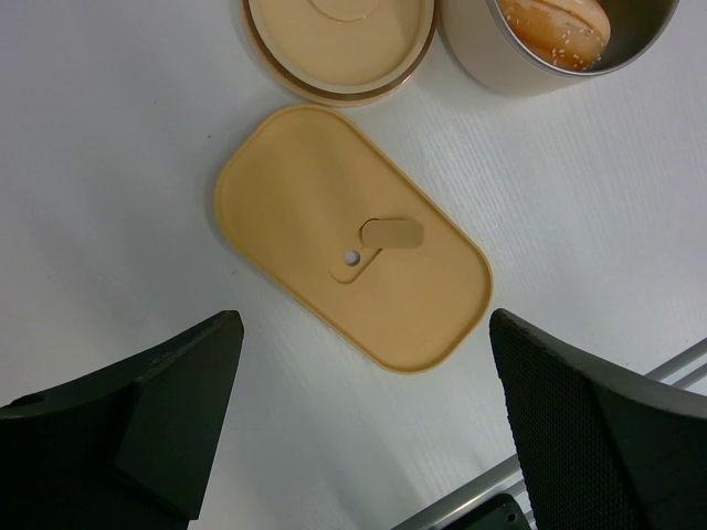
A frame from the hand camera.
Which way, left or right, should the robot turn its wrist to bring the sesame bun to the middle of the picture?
Right.
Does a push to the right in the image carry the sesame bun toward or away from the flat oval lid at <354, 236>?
Away from.
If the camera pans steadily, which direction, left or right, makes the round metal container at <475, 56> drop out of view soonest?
Left.
